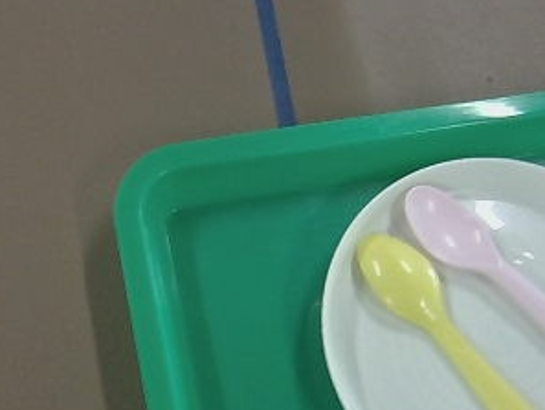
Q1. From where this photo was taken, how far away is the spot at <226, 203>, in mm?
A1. The depth is 451 millimeters.

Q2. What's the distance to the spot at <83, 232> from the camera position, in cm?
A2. I'd estimate 43.8 centimeters.

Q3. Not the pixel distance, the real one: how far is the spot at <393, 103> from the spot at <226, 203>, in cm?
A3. Estimated: 11.4 centimeters.

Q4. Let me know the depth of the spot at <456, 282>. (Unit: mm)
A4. That's 442 millimeters.

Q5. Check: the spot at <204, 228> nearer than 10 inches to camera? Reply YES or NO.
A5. NO

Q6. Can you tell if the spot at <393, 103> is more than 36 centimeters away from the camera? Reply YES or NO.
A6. YES

